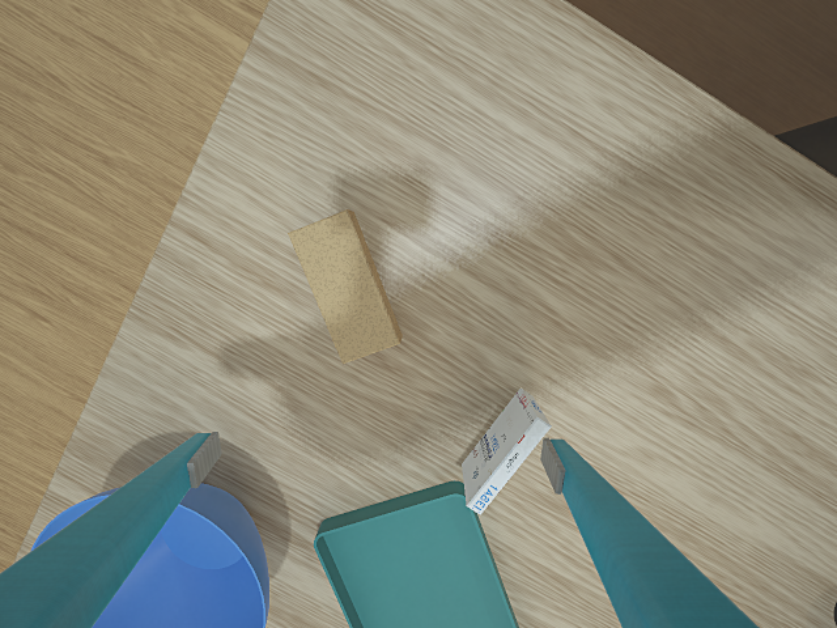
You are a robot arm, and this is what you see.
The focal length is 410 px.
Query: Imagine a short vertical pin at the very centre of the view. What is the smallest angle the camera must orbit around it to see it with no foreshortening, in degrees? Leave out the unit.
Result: 80
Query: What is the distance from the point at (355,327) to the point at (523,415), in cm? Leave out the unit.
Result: 10
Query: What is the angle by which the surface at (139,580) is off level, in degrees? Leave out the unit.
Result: 54
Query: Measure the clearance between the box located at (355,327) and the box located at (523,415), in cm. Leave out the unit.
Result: 8
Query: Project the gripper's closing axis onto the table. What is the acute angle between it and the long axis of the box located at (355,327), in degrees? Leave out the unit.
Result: 68
